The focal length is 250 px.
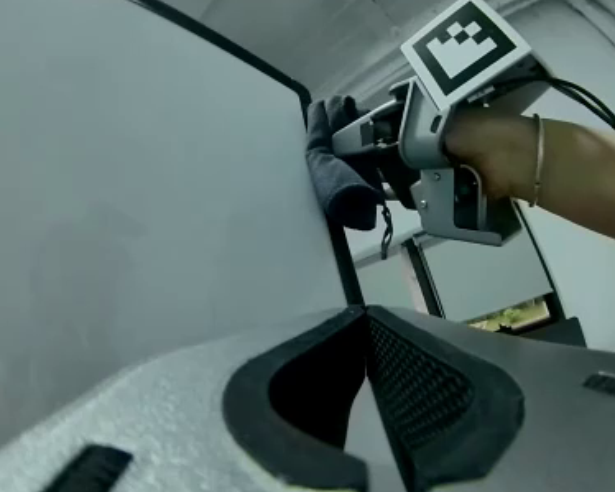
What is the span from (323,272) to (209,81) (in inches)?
7.36

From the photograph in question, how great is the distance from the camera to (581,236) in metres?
0.85

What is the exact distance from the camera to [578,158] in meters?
0.08

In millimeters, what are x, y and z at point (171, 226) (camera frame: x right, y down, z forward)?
(-76, -9, 137)

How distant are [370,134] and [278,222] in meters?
0.10

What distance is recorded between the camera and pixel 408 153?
0.14 metres

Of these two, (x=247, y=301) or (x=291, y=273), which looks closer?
(x=247, y=301)

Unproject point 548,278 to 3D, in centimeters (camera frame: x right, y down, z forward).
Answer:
(135.4, 27.4, 104.1)

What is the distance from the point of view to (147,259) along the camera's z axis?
12.4 cm

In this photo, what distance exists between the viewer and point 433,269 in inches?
62.00

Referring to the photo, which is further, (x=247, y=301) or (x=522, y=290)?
(x=522, y=290)

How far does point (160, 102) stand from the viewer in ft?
0.48

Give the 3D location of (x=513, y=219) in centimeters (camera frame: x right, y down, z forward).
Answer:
(14.4, -1.2, 13.7)

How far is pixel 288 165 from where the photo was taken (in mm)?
218

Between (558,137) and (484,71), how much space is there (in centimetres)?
6.4

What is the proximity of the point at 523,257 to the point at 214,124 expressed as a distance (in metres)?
1.67

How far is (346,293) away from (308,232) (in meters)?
0.06

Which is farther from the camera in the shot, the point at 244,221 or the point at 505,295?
the point at 505,295

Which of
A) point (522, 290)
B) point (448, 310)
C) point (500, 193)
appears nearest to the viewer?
point (500, 193)

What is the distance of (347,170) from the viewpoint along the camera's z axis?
0.681 ft

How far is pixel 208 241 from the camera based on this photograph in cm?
15.0

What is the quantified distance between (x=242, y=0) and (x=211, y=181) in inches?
89.67

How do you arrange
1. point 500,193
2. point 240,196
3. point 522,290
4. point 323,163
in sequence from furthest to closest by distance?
point 522,290 > point 323,163 > point 240,196 > point 500,193
